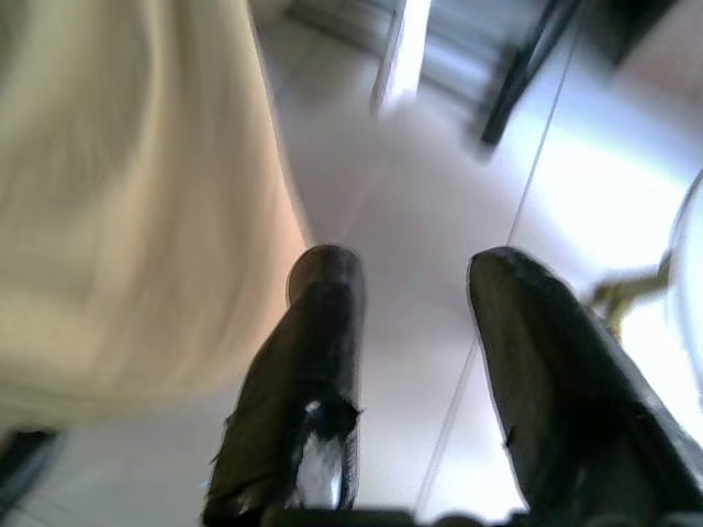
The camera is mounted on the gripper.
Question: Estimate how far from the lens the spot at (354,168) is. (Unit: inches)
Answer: 33.8 in

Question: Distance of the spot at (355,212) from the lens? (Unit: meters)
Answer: 0.829 m

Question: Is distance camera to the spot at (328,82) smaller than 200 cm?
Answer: yes

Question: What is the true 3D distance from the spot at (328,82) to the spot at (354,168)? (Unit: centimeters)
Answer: 20.0 cm

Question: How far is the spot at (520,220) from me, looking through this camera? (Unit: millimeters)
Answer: 894 mm

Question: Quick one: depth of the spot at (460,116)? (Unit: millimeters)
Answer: 953 mm

